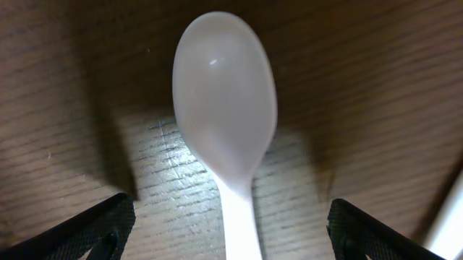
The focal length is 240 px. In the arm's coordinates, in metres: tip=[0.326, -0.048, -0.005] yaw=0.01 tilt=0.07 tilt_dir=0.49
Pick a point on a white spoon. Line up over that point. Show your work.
White spoon: at (222, 78)
Spot straight below the gripper: (227, 201)
Error right in the image ≈ -0.002 m
Error up in the image ≈ 0.054 m
Image right, in the arm's axes = (cos(yaw), sin(yaw)) = (cos(0.01), sin(0.01)) = (1.000, 0.010)
Image up, in the arm's axes = (-sin(yaw), cos(yaw)) = (-0.010, 1.000)
Move = error right × image right + error up × image up = -0.002 × (1.000, 0.010) + 0.054 × (-0.010, 1.000) = (-0.003, 0.054) m
New position = tip + move = (0.326, -0.048) + (-0.003, 0.054) = (0.323, 0.006) m
Distance to move = √((-0.003)² + 0.054²) = 0.054 m
Lined up already (within 0.02 m)? 0.054 ≥ 0.02, so no
